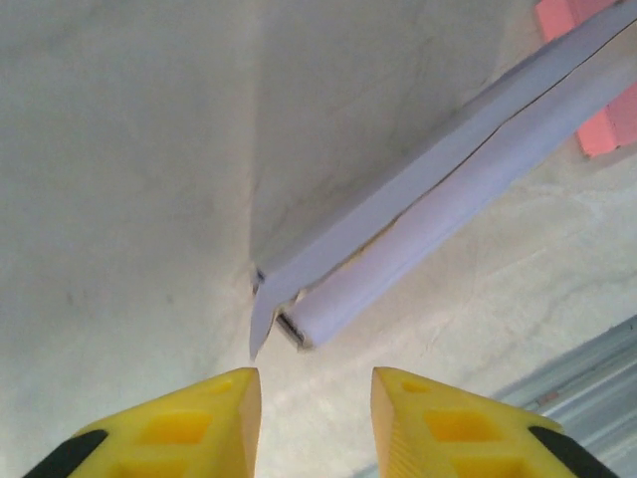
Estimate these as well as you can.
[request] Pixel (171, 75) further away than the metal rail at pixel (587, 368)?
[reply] No
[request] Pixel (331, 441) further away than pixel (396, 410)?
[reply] Yes
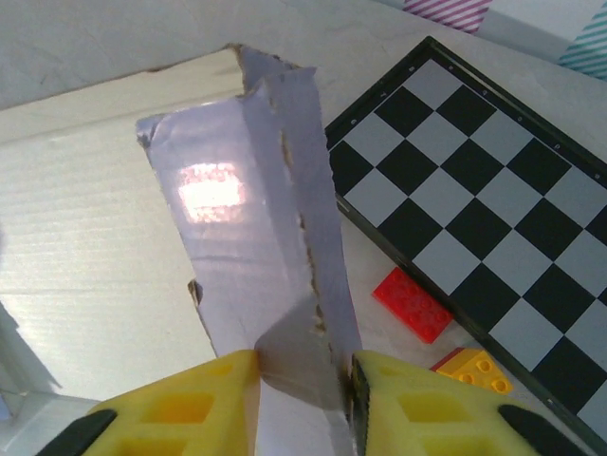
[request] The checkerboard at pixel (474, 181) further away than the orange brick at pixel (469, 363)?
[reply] Yes
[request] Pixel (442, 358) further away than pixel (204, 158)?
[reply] Yes
